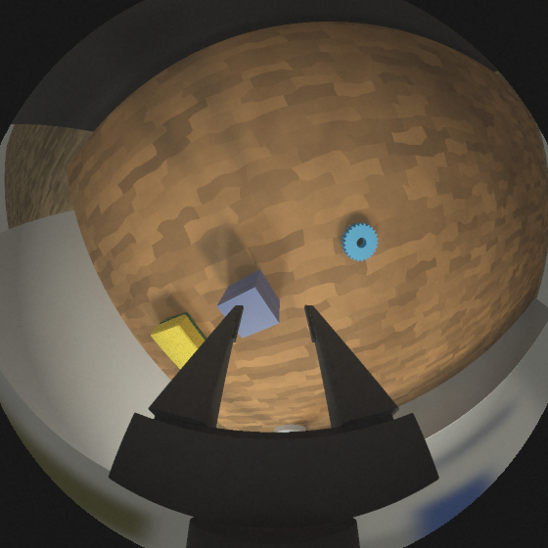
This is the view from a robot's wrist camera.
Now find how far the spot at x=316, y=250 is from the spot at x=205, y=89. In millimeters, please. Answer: 254 millimeters
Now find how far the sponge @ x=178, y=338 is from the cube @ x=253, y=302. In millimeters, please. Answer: 142 millimeters
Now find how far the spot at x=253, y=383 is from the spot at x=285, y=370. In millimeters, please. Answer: 73 millimeters
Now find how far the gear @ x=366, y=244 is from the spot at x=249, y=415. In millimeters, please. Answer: 463 millimeters
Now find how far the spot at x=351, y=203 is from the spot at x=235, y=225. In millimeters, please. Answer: 139 millimeters
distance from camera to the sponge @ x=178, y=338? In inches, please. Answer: 9.4 inches
